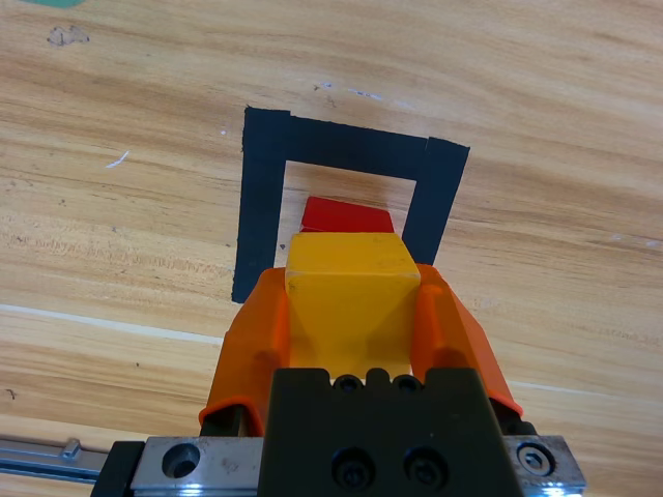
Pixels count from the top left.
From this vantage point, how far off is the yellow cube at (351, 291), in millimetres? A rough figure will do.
The distance from the camera to the yellow cube at (351, 291) comes out to 125 mm.
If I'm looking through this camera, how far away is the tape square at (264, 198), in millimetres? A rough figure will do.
The camera depth at the tape square at (264, 198) is 198 mm.
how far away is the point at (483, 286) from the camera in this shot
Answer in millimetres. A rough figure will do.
Relative to the camera, the point at (483, 286) sits at a depth of 217 mm.
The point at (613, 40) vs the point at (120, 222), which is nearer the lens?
Looking at the point at (613, 40) and the point at (120, 222), the camera sits closer to the point at (613, 40).
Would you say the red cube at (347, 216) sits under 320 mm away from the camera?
Yep.
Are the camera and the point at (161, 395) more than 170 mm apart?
Yep.
